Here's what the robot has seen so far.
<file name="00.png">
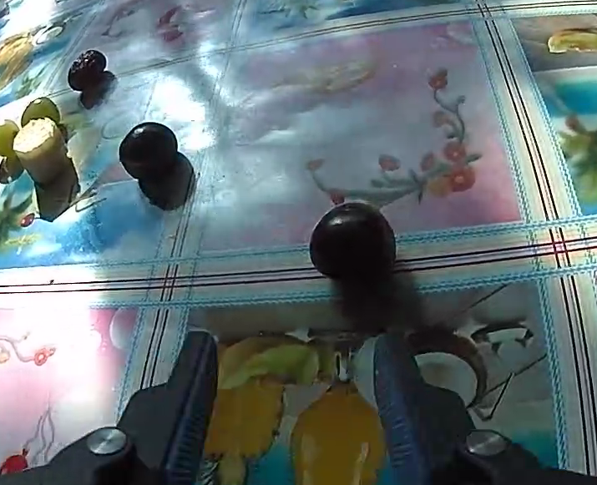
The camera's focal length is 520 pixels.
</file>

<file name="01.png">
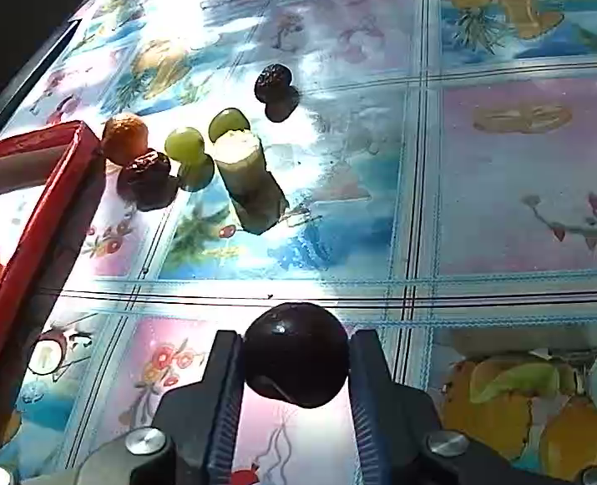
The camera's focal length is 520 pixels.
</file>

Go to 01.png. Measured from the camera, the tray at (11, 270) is 27 cm away.
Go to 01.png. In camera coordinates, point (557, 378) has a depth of 17 cm.
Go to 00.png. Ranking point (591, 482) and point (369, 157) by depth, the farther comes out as point (369, 157).
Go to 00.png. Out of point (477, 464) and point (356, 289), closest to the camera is point (477, 464).
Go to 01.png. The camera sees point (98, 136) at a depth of 39 cm.
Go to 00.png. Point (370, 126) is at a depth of 22 cm.
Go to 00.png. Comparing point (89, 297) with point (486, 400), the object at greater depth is point (89, 297).
